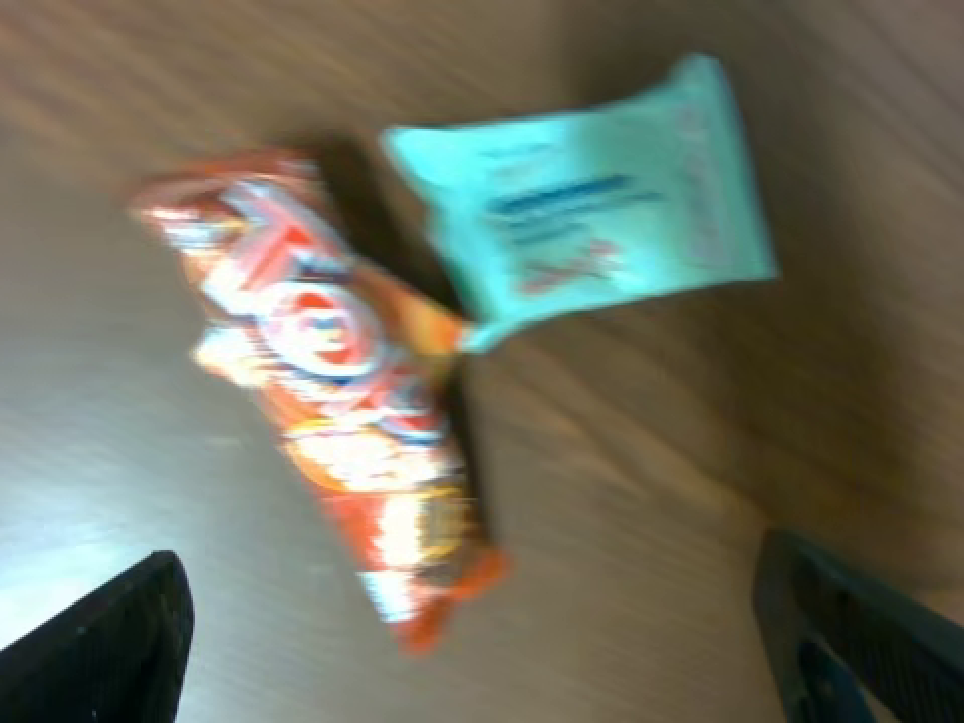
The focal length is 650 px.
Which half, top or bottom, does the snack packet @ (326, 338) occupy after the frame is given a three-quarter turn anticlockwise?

top

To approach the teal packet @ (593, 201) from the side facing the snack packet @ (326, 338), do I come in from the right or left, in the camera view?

left

